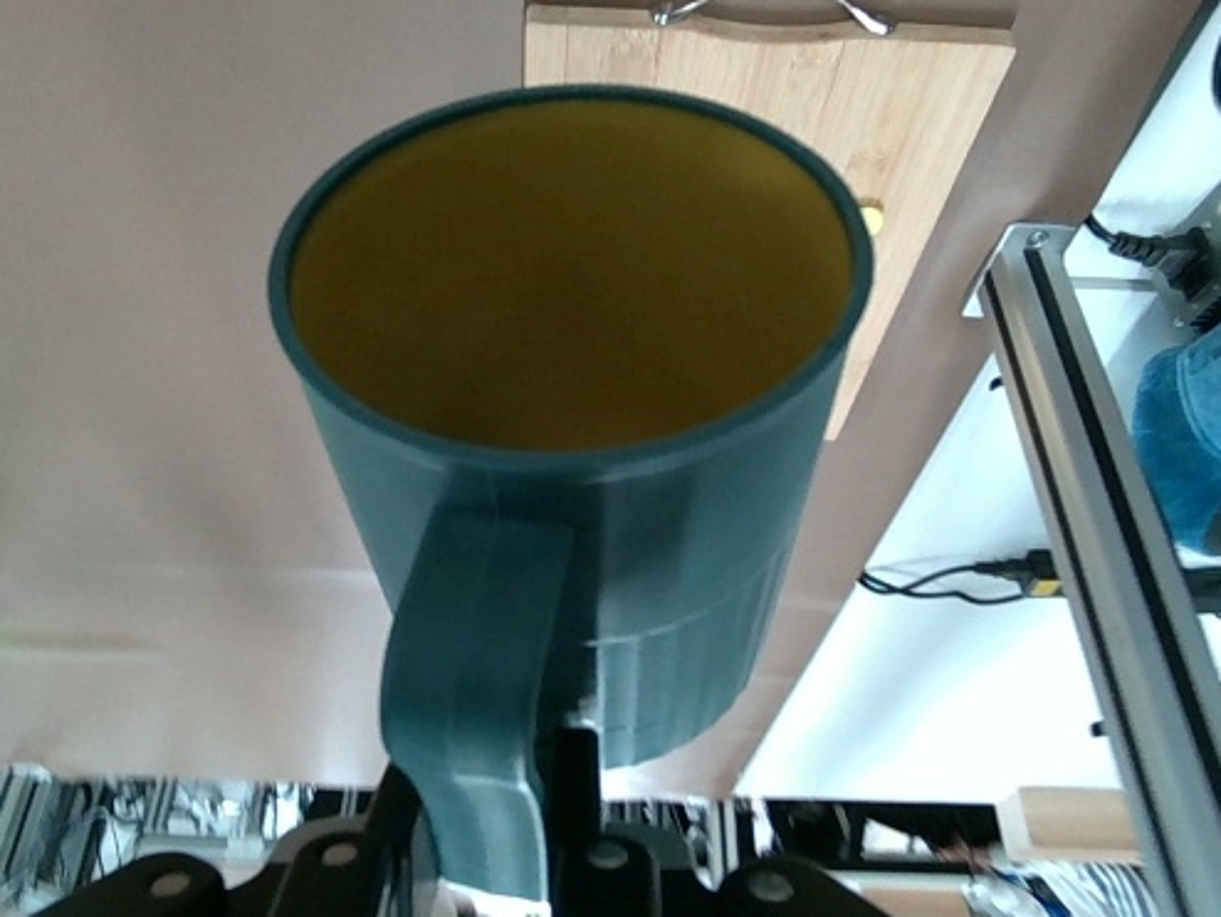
width of the cup?
A) 7.3 cm B) 3.7 cm

A

How long does the cup measure from end to end?
A) 6.7 cm B) 12.3 cm C) 3.7 cm D) 22.4 cm

B

what's the real distance the cup at (567,307) to the small handle at (673,11)
A) 46.7 cm B) 32.1 cm C) 22.1 cm

B

Tell me the distance from the viewpoint to the small handle at (673,11).
A) 45.6 cm B) 213.4 cm C) 21.1 cm D) 98.6 cm

A

